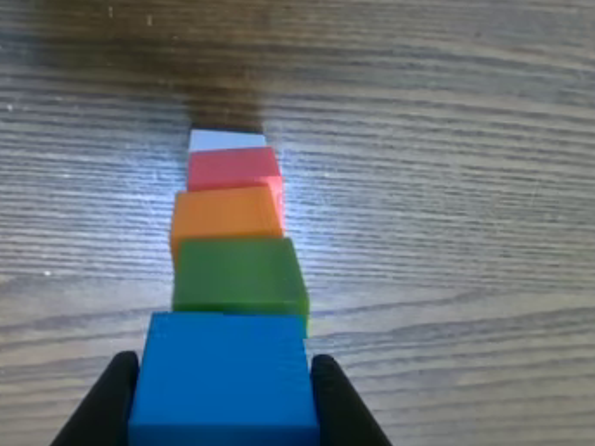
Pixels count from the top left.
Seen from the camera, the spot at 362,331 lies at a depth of 24 cm.
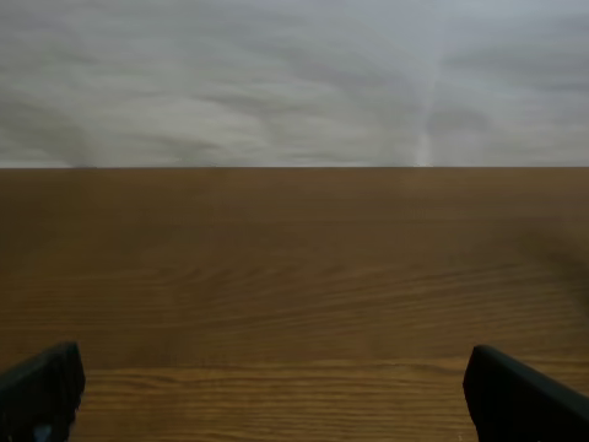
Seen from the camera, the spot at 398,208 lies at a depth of 54 cm.
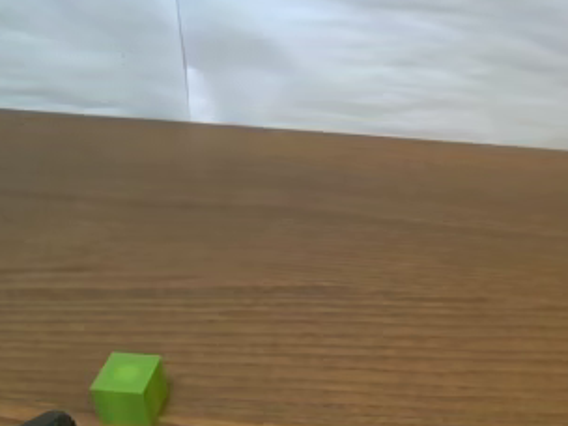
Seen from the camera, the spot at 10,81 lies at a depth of 70 cm.
